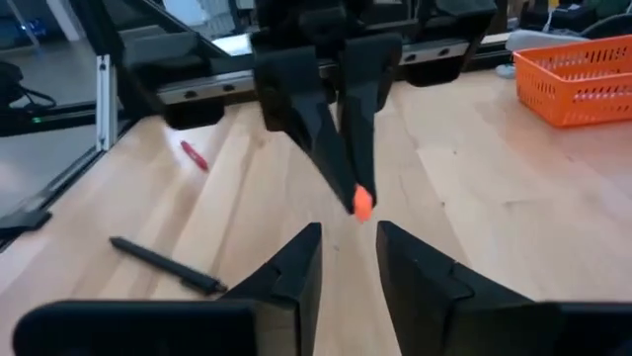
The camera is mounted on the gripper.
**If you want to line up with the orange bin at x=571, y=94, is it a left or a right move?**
right

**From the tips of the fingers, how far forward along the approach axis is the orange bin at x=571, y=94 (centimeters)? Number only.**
22.6

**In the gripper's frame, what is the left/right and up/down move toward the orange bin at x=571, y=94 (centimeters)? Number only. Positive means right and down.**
[23.9, -2.5]

